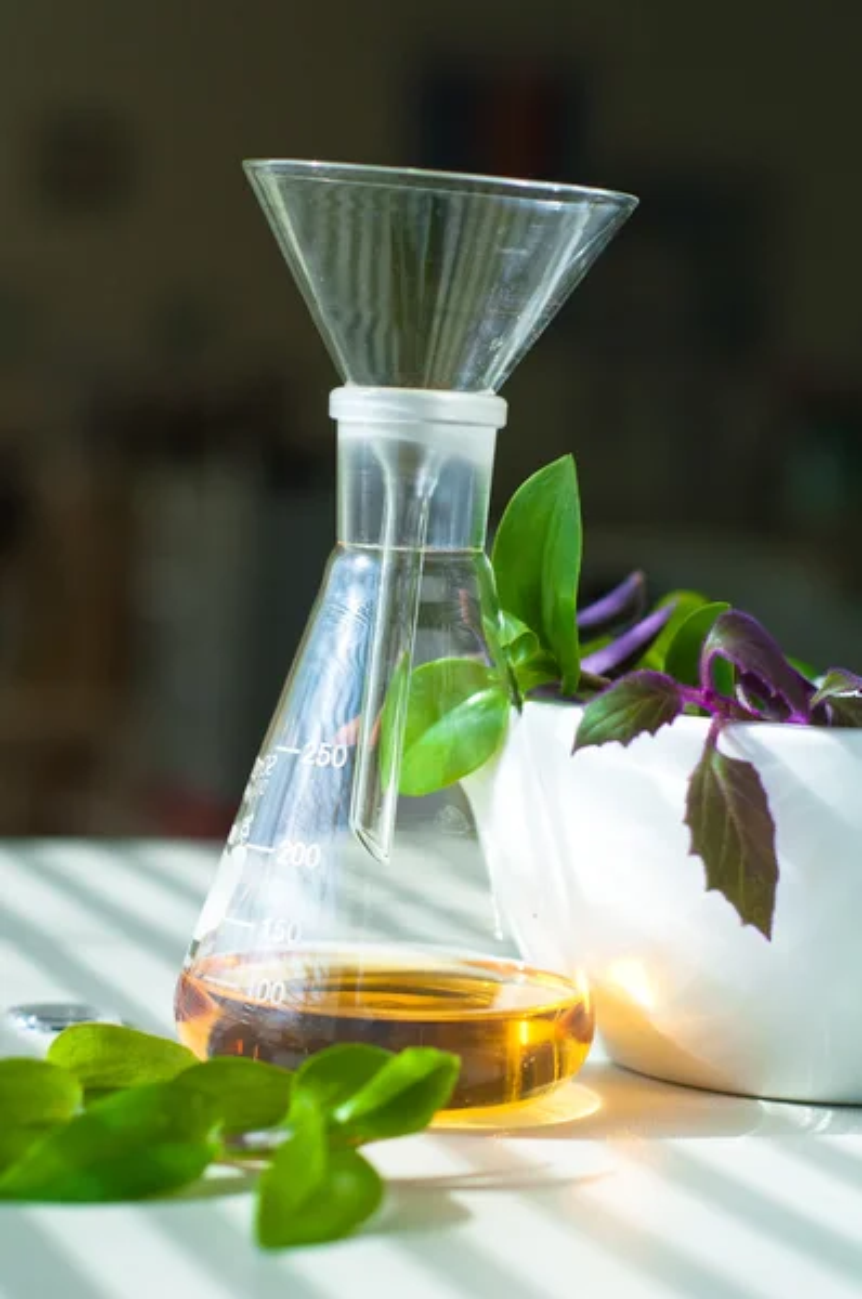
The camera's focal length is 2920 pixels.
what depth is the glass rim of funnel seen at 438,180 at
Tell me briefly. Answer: Looks like 584mm.
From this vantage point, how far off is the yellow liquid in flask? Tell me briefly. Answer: Close to 593mm.
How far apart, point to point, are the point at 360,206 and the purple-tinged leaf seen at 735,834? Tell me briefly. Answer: About 151mm, straight-line.
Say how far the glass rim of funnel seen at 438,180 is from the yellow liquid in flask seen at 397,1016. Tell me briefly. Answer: approx 169mm
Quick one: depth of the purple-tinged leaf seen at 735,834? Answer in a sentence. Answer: It's 609mm away.
